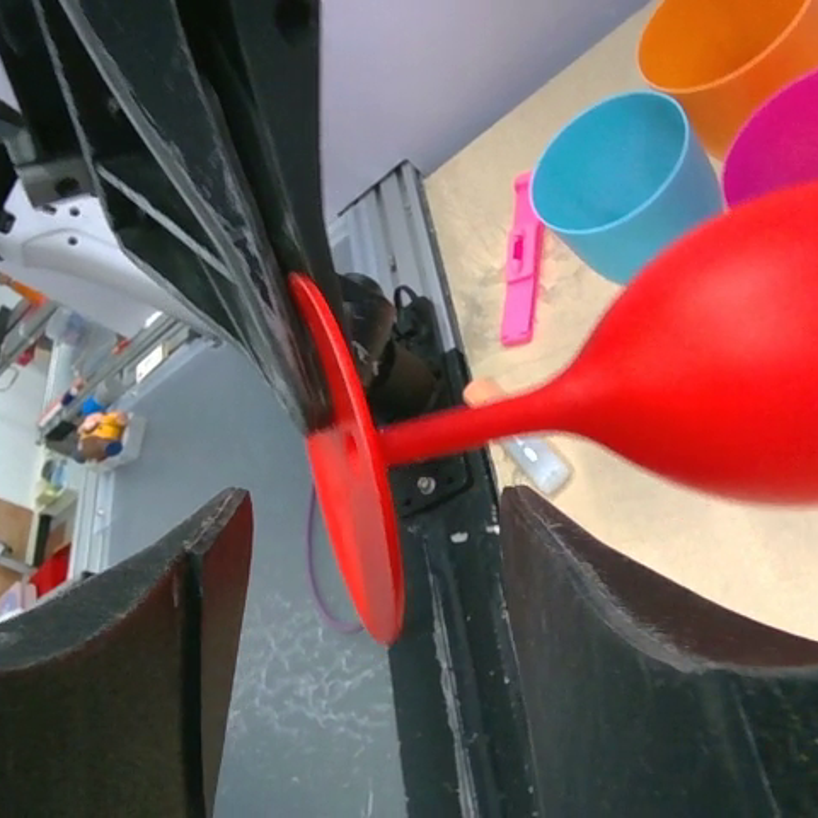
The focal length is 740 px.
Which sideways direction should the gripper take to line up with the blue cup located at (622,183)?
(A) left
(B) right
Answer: B
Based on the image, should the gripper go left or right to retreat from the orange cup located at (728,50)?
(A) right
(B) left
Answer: B
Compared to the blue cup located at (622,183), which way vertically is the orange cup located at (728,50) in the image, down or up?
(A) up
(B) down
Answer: A
